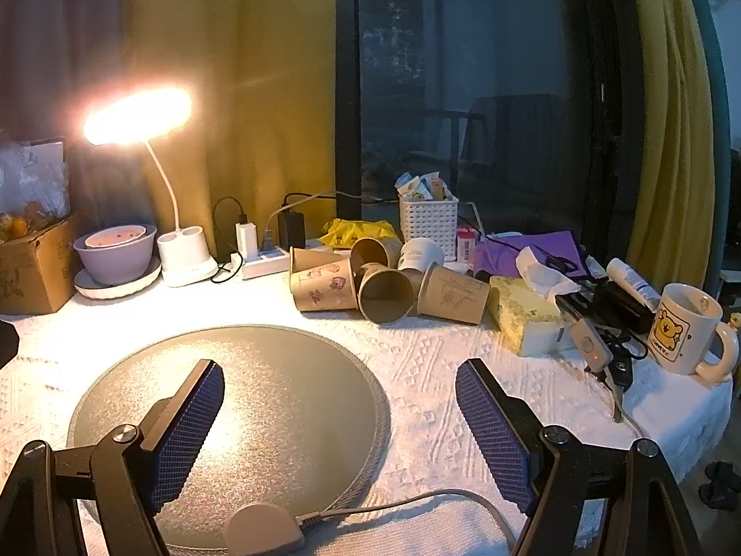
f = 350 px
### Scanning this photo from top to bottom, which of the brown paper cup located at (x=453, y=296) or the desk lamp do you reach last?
the brown paper cup

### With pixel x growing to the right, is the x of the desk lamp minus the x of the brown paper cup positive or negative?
negative

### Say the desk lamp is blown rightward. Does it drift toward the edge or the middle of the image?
the middle

